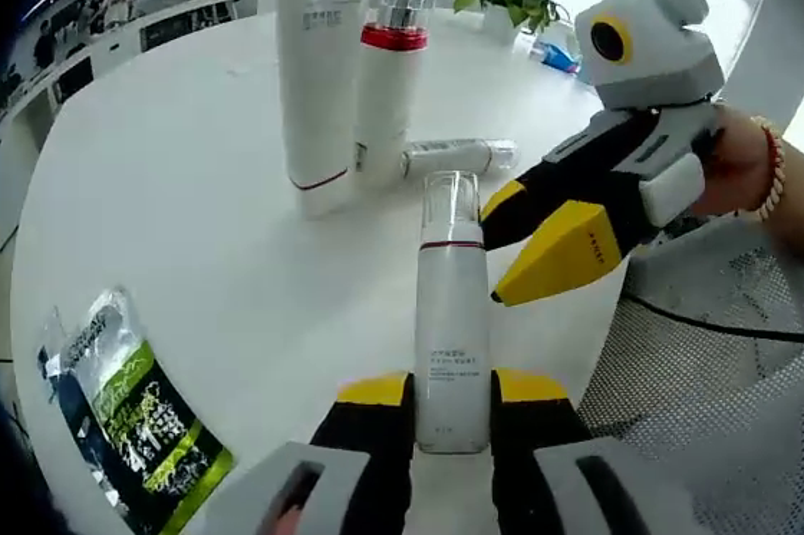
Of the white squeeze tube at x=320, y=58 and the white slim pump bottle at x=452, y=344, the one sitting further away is the white squeeze tube.
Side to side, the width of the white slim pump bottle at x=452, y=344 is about 0.03 m.
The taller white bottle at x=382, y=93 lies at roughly 0.18 m from the camera.
